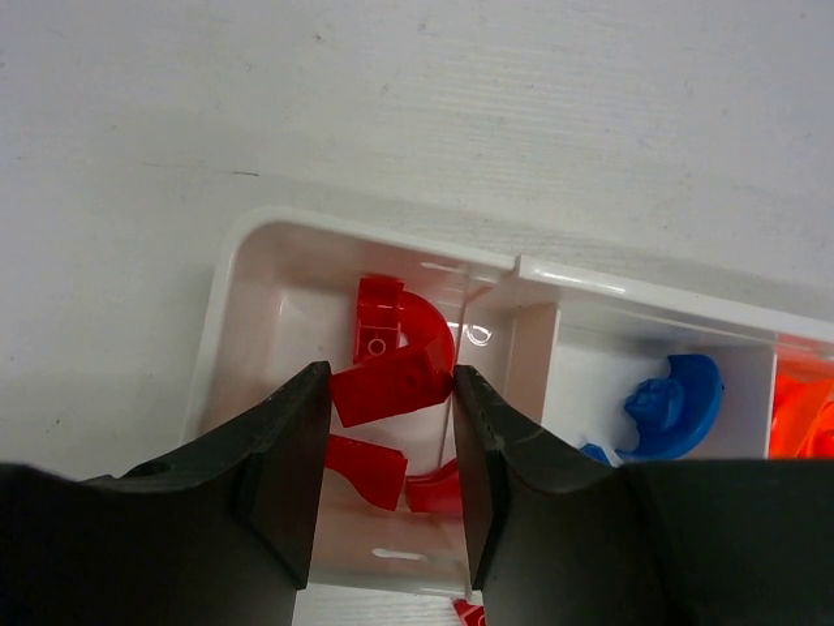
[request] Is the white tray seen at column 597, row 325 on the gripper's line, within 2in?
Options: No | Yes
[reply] No
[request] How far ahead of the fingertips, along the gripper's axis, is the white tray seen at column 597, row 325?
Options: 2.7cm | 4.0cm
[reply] 4.0cm
